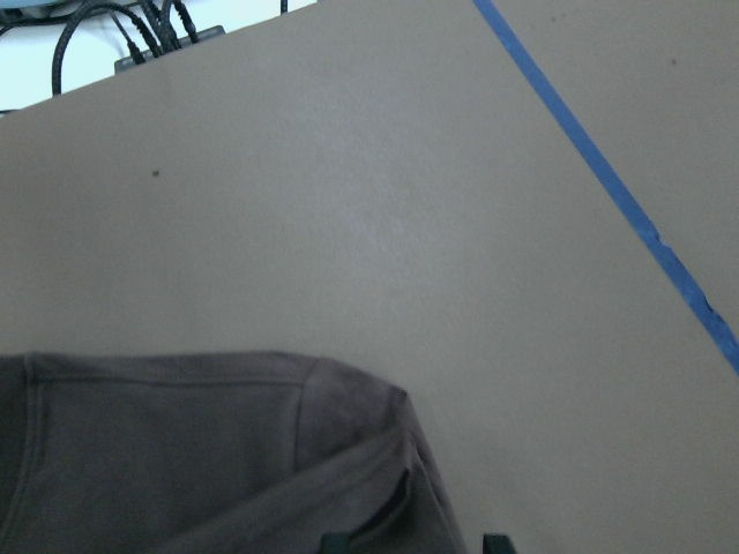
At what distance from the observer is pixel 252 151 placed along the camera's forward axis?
11.53 inches

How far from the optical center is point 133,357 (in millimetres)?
250

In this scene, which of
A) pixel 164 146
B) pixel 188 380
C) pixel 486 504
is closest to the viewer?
pixel 486 504

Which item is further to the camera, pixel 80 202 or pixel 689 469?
pixel 80 202

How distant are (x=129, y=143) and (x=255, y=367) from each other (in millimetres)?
151

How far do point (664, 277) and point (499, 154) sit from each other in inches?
4.03

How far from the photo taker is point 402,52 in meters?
0.316

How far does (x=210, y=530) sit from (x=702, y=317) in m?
0.237

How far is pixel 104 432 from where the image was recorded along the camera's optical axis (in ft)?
0.775

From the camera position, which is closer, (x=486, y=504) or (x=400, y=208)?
(x=486, y=504)

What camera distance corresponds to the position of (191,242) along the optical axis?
0.893 ft

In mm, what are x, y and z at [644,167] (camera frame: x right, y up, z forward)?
(144, 56, 280)

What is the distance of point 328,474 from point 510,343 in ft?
0.329

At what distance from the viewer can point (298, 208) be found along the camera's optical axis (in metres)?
0.278

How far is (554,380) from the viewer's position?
0.784 ft

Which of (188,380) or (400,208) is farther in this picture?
(400,208)

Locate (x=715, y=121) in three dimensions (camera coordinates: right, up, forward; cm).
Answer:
(18.8, 8.4, 29.0)

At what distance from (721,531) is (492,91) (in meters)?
0.237

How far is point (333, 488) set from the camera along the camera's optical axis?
22.4cm

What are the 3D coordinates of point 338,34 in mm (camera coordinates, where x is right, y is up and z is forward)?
(-19, 146, 324)

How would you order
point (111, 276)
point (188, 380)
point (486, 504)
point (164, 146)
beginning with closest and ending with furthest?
point (486, 504) < point (188, 380) < point (111, 276) < point (164, 146)

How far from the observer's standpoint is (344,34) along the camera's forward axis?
0.324m
